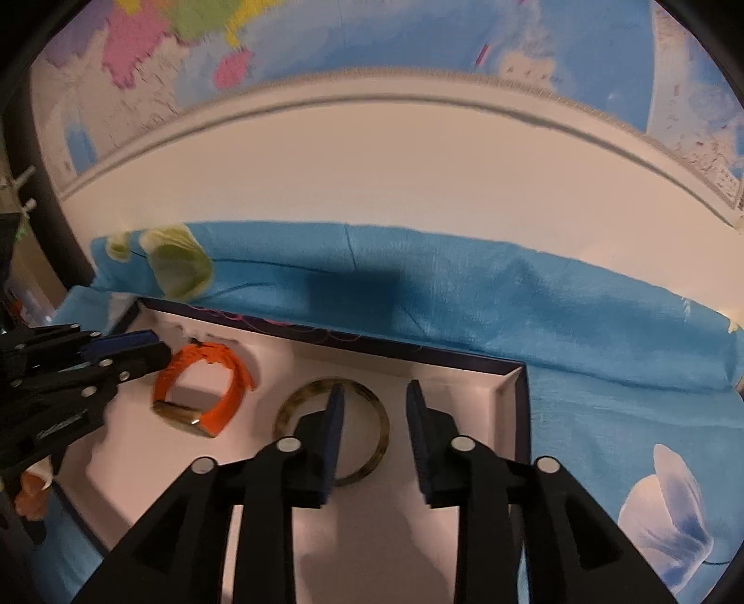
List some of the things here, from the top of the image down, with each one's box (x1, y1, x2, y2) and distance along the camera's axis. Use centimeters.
1. white shallow box: [58, 301, 529, 604], 10.8 cm
2. orange fitness band: [152, 338, 255, 437], 13.2 cm

